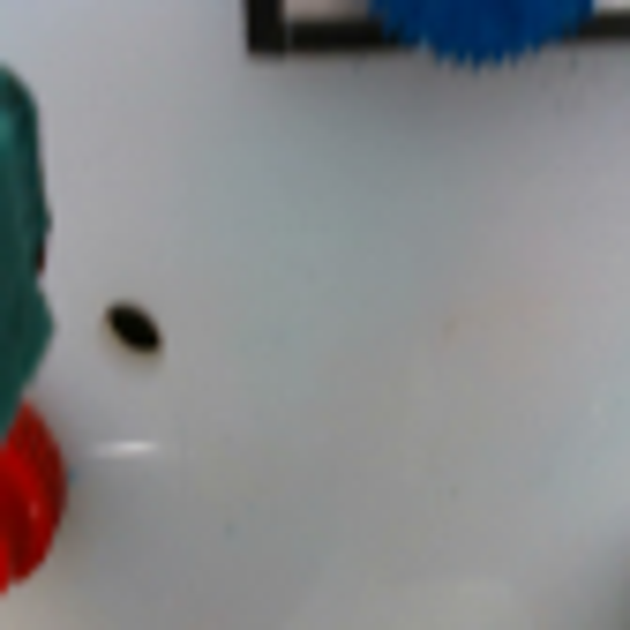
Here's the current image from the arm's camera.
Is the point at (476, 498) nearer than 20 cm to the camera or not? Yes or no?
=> No.
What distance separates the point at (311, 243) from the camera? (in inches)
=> The point at (311, 243) sits about 14.1 in away.
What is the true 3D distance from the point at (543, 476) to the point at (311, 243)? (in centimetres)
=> Straight line: 25.1 cm.
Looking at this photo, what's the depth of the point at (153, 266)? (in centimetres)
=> Maybe 37.0 cm.
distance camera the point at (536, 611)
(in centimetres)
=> It's about 46.1 cm away.
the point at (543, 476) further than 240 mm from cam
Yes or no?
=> Yes.
